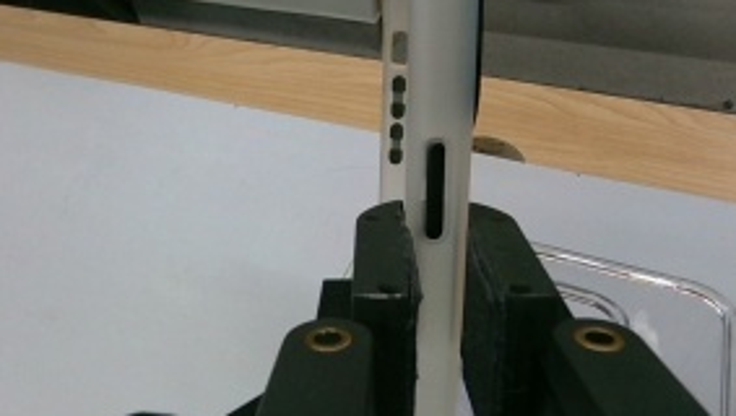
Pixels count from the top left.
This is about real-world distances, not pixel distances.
As the crow flies, pixel [682, 154] to pixel [505, 178] is 10.9 cm.
Between pixel [227, 11] and pixel [505, 178], the nearer to the camera turns out to be pixel [505, 178].
Along the camera's viewing axis, pixel [224, 118] is 33.6 cm out.
From the lens, pixel [664, 217] is about 25.1 cm away.
